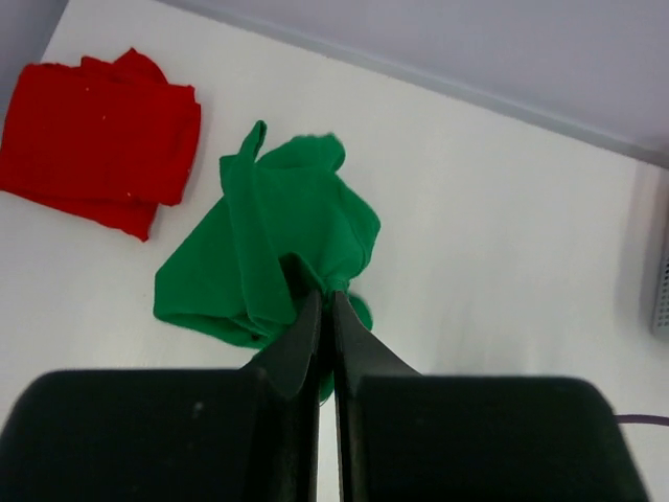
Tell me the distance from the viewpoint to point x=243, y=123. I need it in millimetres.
575 millimetres
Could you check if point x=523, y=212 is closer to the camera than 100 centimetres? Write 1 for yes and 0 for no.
1
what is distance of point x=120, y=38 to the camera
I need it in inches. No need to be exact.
23 inches
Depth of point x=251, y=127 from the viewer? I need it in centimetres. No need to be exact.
58 centimetres
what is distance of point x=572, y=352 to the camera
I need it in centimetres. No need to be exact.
59 centimetres
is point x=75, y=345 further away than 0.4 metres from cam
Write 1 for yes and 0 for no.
1
